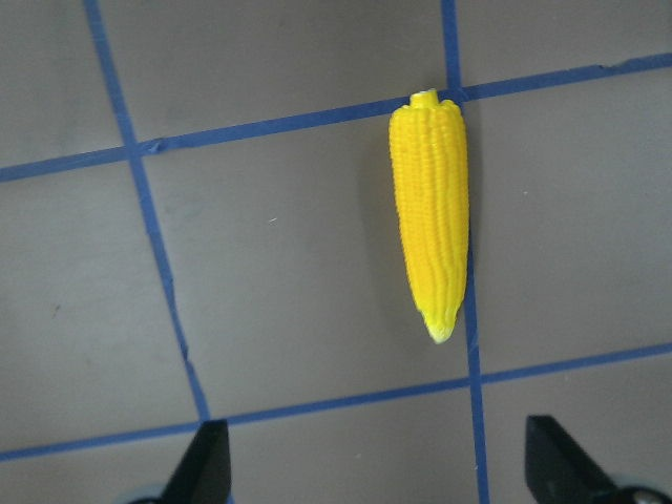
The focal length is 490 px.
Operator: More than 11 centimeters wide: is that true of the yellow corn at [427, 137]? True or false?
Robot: False.
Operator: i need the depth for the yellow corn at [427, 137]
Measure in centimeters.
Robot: 31.3 centimeters.
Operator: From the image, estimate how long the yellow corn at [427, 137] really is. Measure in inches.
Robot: 7.4 inches.
